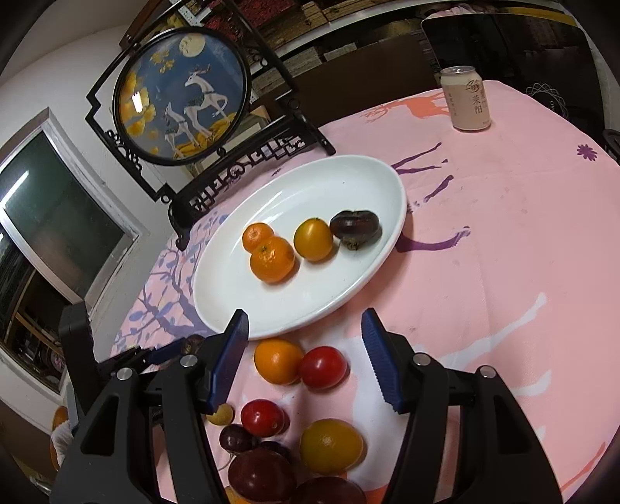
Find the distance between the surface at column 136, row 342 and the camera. 34.1 cm
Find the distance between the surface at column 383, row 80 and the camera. 80.5 cm
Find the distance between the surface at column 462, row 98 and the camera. 21.4 cm
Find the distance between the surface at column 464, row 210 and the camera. 17.9 cm
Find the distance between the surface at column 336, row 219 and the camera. 20.3 cm
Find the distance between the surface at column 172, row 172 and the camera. 131.6 cm
